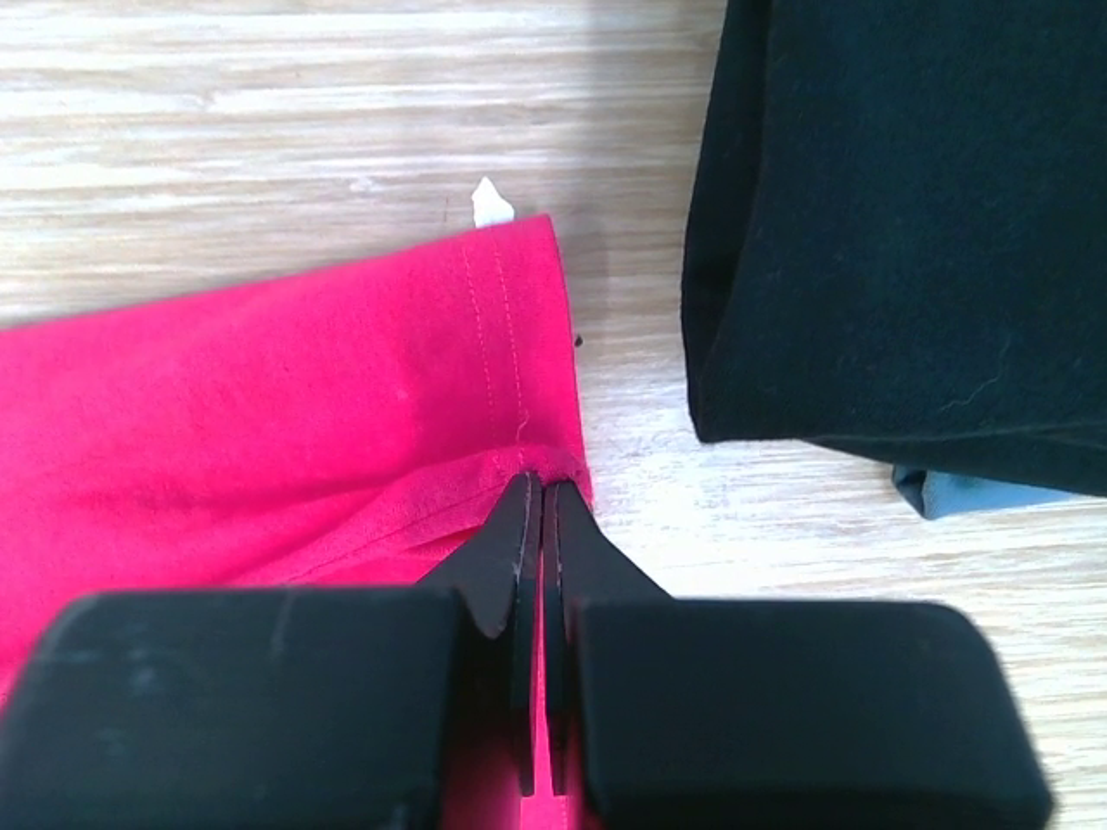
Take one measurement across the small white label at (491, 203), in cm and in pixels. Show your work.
True size ≈ 1.2 cm
Edge pixels: (486, 177), (495, 224)
Size in the image = √((495 - 486)² + (224 - 177)²) = 48 px
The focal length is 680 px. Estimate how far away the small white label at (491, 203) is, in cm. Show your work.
Depth = focal length × true size / size in the image = 680 × 1.2 / 48 = 17.0 cm
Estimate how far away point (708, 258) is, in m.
0.120
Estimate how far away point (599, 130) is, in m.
0.172
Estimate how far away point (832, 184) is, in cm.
9.5
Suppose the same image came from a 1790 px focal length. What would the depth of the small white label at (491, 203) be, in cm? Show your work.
Depth = focal length × true size / size in the image = 1790 × 1.2 / 48 = 44.8 cm
